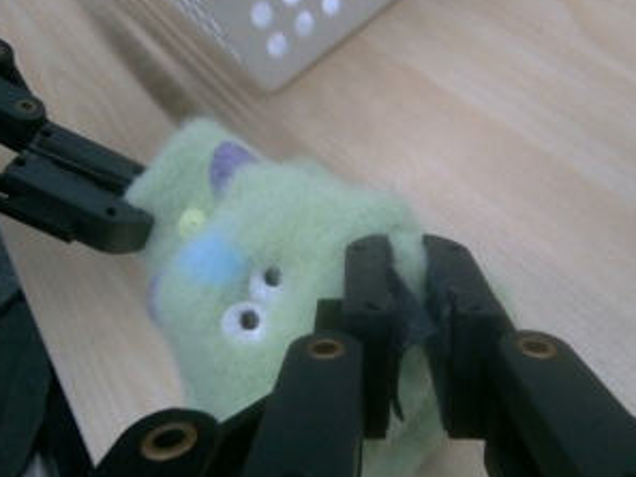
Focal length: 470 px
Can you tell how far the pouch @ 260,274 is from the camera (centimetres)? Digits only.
10.4
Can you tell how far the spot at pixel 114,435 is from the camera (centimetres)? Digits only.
16.9
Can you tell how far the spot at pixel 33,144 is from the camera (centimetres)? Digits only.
15.3
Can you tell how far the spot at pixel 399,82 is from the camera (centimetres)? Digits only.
19.5
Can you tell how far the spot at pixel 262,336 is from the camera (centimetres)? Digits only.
10.0
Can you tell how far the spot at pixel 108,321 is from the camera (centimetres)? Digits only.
19.3
